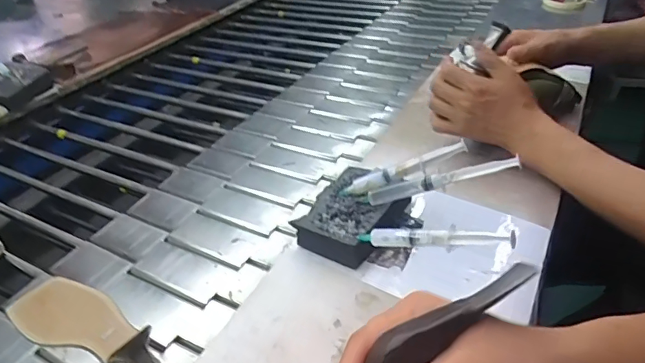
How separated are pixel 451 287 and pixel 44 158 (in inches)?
28.76

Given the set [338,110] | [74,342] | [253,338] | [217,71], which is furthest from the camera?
[217,71]

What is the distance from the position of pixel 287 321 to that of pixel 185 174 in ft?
1.276

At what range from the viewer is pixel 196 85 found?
1051 millimetres

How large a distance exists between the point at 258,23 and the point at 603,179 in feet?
3.652

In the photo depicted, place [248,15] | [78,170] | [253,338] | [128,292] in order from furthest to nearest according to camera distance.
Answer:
[248,15]
[78,170]
[128,292]
[253,338]

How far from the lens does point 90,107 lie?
1.020 metres

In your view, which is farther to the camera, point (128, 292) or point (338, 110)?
point (338, 110)

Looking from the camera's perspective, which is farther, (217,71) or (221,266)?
(217,71)

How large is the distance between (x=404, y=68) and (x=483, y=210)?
577mm

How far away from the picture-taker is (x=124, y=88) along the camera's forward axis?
107.4 centimetres

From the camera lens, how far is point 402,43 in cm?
117.7

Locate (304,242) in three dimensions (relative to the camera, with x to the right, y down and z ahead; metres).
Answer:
(-0.020, 0.067, 0.518)

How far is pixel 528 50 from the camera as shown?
676mm

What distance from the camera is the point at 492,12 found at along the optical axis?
49.38 inches

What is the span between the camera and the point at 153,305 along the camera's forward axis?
54.8 cm

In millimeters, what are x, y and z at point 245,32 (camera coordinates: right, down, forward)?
(-216, -420, 1344)

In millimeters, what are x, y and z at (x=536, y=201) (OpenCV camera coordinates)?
(257, 25, 573)

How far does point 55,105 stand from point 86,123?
9.4 centimetres

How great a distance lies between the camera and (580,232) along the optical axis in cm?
85.7

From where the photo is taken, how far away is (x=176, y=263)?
0.597m

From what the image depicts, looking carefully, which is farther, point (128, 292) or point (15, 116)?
point (15, 116)

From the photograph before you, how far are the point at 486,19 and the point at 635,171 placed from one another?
0.828 m
